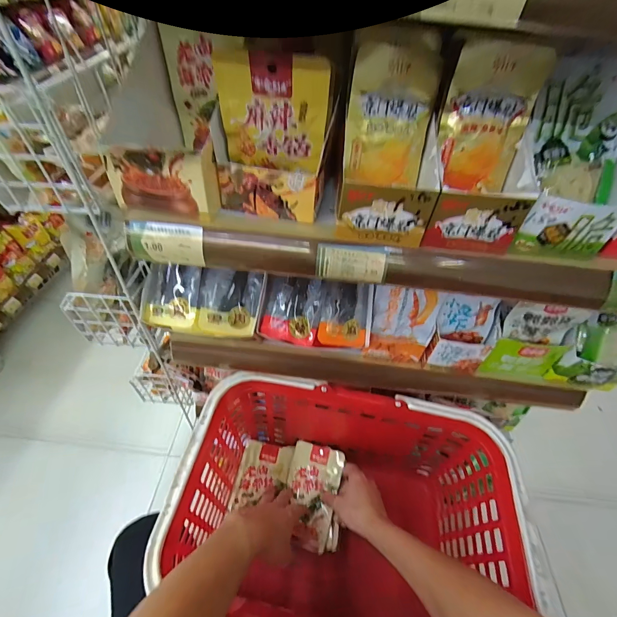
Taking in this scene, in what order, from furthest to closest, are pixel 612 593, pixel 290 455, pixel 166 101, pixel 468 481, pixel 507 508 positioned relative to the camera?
1. pixel 612 593
2. pixel 290 455
3. pixel 468 481
4. pixel 507 508
5. pixel 166 101

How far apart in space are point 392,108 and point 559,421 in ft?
5.12

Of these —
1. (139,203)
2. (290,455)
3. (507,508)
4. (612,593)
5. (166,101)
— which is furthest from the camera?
(612,593)

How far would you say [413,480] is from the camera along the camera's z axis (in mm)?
642

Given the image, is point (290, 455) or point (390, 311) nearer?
point (390, 311)

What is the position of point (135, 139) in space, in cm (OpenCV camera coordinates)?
(-18.4, -18.0, 35.6)

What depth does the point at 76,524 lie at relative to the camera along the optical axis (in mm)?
1052

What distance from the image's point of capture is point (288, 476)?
0.61 m

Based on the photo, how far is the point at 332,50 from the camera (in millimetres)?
318

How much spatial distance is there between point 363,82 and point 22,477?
4.893ft

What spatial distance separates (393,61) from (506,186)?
0.16 meters

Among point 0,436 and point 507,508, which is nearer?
point 507,508

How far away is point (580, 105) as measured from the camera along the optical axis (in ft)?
0.97

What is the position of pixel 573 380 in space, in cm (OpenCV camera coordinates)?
(36.3, 9.8, 45.7)

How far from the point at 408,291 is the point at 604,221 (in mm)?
184

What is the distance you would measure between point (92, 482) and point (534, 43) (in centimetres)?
147.7

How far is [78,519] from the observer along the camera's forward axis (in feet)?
3.48

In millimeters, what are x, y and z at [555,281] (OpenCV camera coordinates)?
(250, -27, 338)

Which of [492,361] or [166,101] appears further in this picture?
[492,361]

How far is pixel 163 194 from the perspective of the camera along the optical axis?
313mm

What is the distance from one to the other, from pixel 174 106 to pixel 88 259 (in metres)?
0.22

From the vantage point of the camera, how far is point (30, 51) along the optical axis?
1.21m

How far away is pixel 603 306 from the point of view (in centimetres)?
32.1
